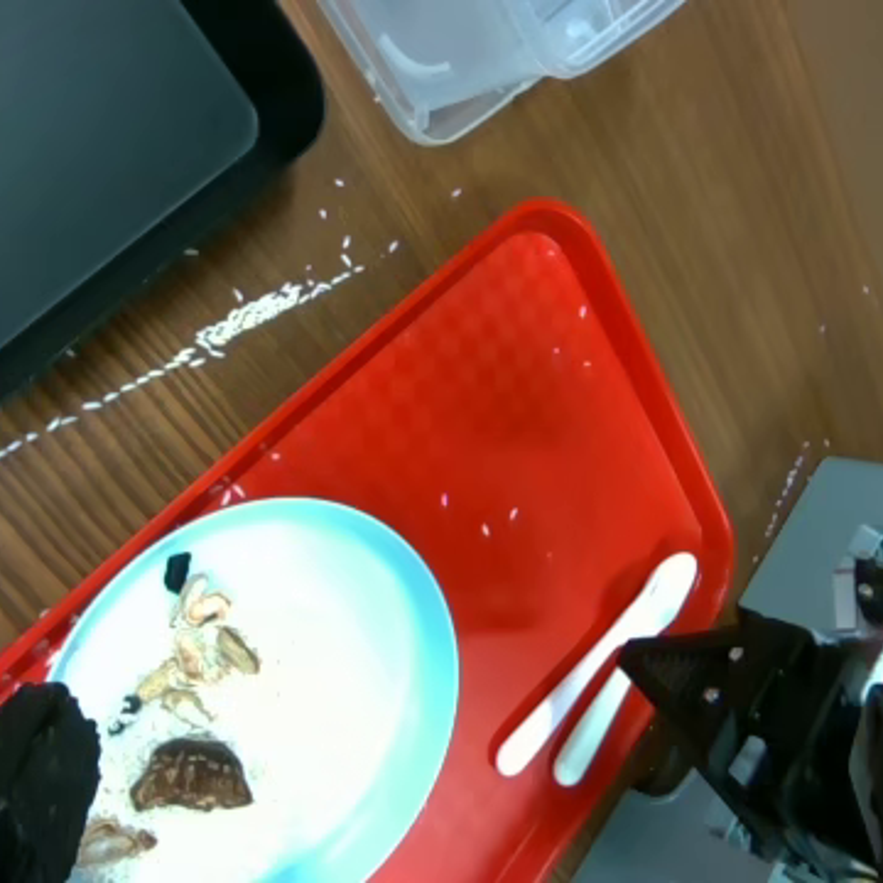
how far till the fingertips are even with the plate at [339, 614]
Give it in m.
0.211
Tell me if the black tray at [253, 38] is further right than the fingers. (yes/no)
no
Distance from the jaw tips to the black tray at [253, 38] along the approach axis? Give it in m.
0.265
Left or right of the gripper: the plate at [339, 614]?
left
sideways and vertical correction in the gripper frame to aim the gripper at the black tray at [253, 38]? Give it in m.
left 0.083, then up 0.078
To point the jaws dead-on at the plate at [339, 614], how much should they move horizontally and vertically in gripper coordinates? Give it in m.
left 0.059, then down 0.150
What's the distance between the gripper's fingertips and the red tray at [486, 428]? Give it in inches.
12.4
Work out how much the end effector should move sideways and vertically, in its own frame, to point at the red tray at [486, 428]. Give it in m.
right 0.007, then down 0.100
